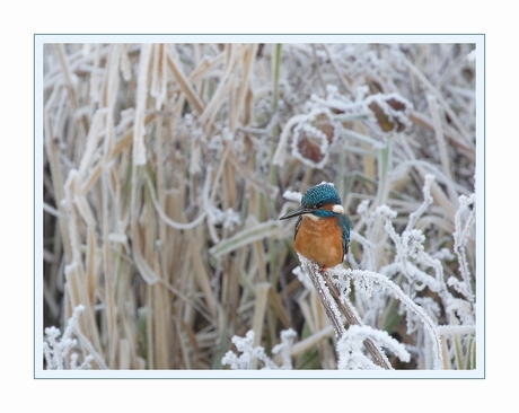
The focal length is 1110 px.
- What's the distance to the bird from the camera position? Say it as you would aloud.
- one thousand one hundred three millimetres
